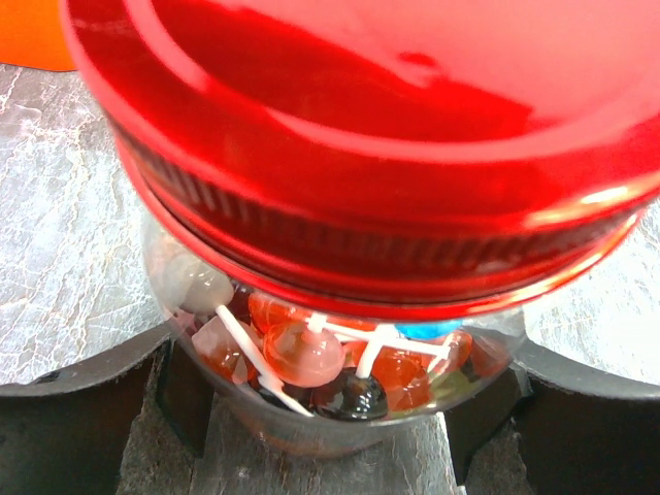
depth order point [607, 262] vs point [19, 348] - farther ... Point [607, 262]
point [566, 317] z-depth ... 17.0 centimeters
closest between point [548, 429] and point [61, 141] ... Point [548, 429]
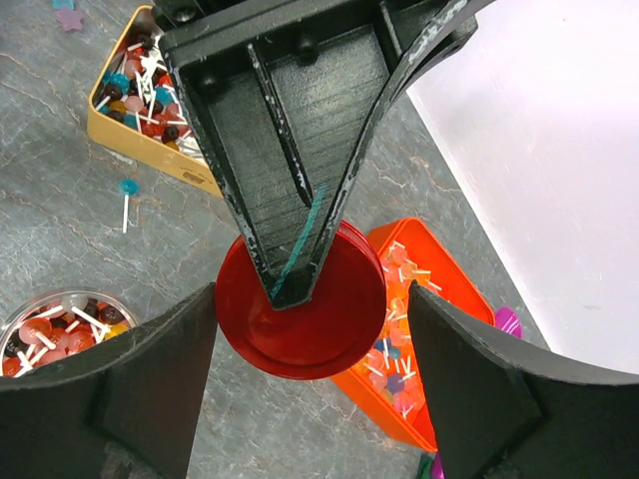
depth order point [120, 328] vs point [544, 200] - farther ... Point [544, 200]
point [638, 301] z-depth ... 51.6 centimeters
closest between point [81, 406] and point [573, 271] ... Point [81, 406]
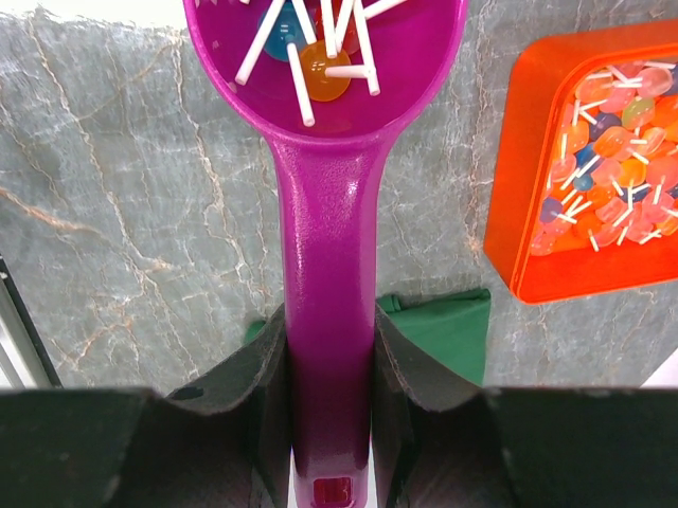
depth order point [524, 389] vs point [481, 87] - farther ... Point [481, 87]
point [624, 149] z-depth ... 30.7 centimeters
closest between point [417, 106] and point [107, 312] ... Point [417, 106]
